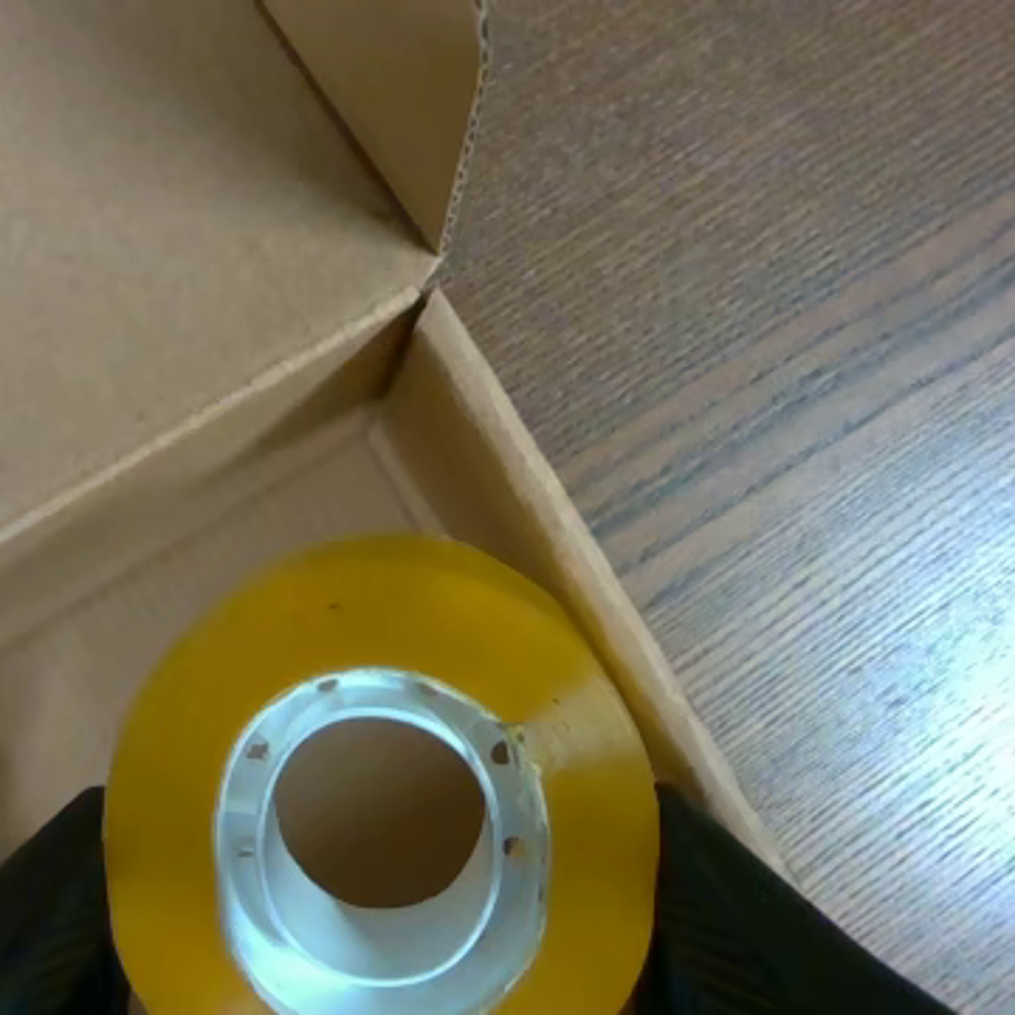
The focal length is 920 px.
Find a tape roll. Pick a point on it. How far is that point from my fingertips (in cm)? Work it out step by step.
Where the fingertips would meet: pixel (382, 834), depth ≈ 9.5 cm
Tape roll: pixel (379, 709), depth ≈ 8.1 cm
Forward = object depth - fingertip depth = 8.1 - 9.5 = -1.4 cm
Right of the fingertips ≈ 0.0 cm
Down from the fingertips ≈ -1.6 cm
Total distance = sqrt(forward^2 + right^2 + down^2) = sqrt((-1.4)^2 + 0.0^2 + (-1.6)^2) = 2.1 cm
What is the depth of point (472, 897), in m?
0.088
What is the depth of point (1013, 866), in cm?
20.1
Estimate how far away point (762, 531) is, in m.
0.199
